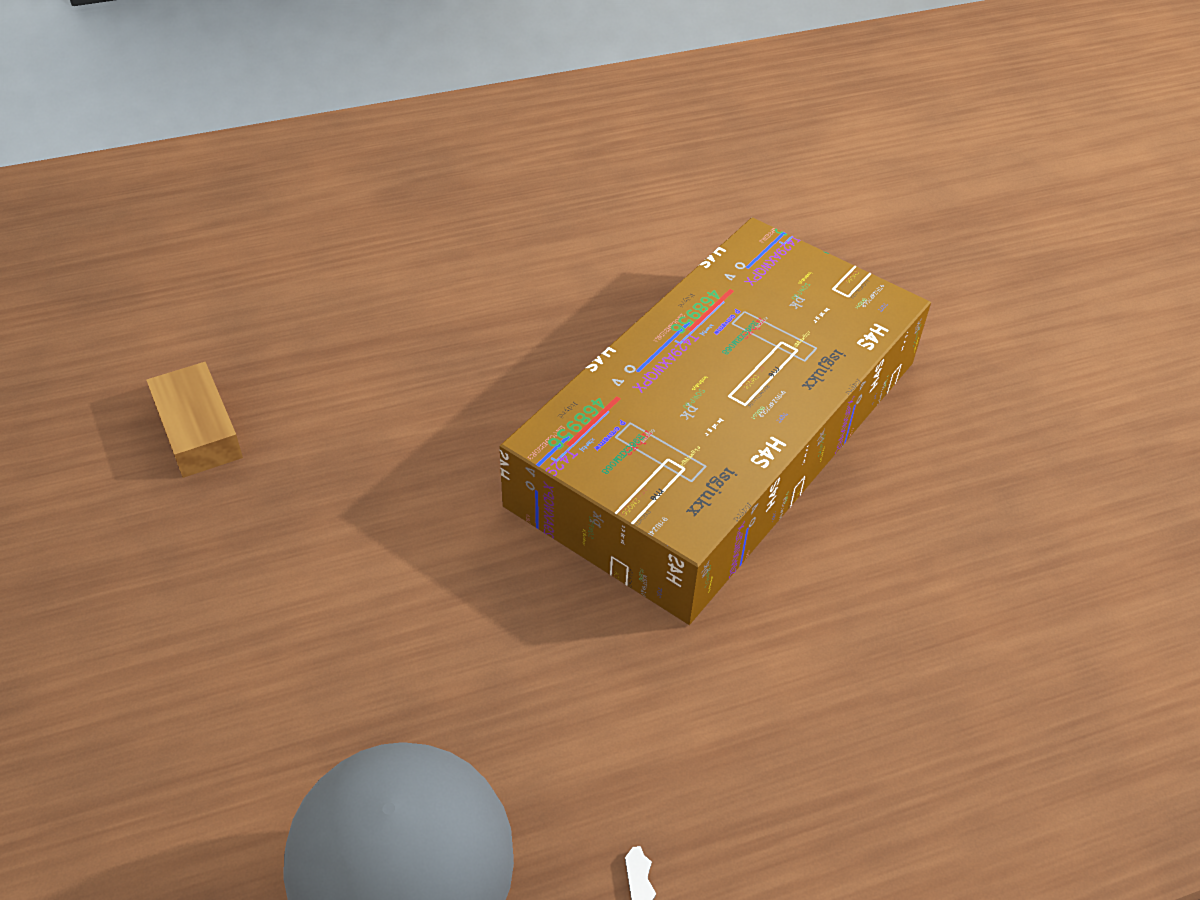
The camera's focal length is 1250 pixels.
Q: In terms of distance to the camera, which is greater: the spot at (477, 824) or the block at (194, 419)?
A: block at (194, 419)
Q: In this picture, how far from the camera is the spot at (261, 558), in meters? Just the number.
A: 0.478
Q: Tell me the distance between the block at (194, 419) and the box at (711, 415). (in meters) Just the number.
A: 0.208
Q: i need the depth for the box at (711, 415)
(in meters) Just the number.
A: 0.481
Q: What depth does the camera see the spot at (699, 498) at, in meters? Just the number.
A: 0.454
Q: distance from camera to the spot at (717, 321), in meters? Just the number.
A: 0.516
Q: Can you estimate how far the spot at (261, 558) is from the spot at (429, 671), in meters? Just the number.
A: 0.084
